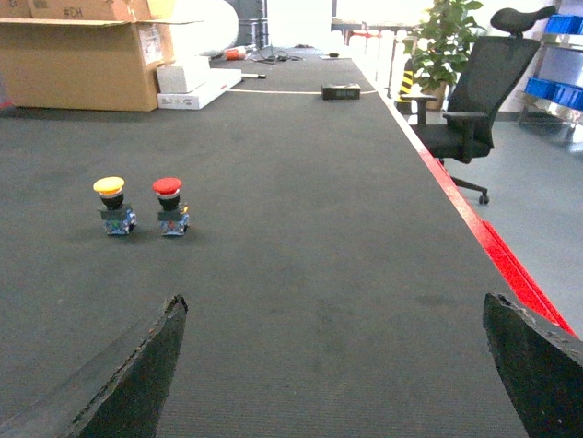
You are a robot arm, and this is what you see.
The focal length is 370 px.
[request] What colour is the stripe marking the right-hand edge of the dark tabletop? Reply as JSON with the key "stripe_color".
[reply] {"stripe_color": "red"}
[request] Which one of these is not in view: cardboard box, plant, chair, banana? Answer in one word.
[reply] Banana
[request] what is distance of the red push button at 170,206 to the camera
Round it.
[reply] Around 21 inches.
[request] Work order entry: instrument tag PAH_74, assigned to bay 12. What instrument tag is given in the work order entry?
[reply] The instrument tag is PAH_74.
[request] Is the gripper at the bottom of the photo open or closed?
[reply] The gripper is open.
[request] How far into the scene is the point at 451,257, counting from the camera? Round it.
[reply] Close to 20 inches.
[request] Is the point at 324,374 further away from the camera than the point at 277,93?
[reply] No
